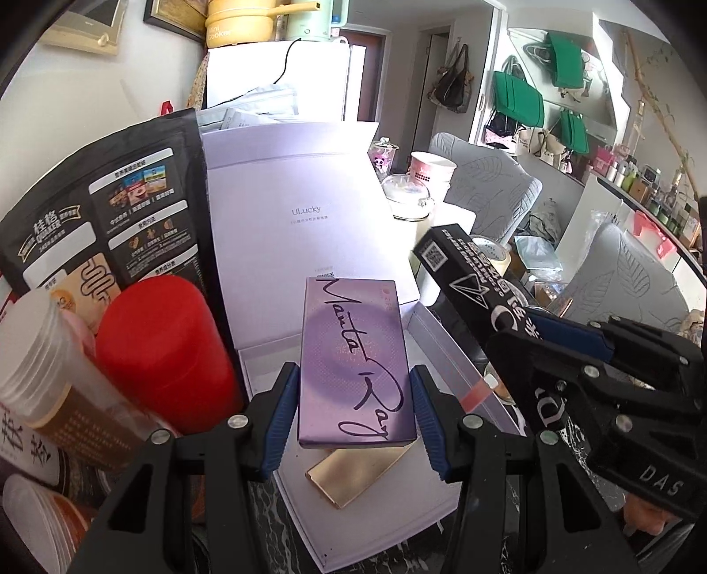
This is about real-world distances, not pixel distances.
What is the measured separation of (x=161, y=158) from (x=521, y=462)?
30.6 centimetres

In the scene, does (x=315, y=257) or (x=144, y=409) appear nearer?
(x=144, y=409)

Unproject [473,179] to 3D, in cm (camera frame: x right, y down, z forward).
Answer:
(34.6, -34.2, 66.3)

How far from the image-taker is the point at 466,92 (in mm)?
1465

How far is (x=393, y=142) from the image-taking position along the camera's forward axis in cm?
301.3

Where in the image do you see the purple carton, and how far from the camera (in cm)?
(355, 362), 11.8 cm

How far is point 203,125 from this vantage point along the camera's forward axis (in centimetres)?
36.7

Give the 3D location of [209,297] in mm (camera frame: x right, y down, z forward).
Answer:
(-164, -1, 281)

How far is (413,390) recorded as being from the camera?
11.0cm

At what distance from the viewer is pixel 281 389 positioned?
0.096 metres

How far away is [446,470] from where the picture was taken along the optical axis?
0.063 m

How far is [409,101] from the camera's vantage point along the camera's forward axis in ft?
7.962

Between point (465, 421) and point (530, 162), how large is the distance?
8.255 feet

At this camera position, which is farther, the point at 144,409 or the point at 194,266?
the point at 194,266

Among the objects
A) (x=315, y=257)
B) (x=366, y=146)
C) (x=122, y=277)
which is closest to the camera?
(x=122, y=277)

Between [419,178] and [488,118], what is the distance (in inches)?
64.56

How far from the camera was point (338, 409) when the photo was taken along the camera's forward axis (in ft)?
0.344

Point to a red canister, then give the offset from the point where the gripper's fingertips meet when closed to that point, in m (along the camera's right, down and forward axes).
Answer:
[164, 354], offset (-0.121, 0.001, 0.011)

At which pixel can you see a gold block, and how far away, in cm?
[353, 478], 19.1 cm

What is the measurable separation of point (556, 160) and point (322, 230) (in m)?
2.530

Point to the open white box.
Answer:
(389, 534)
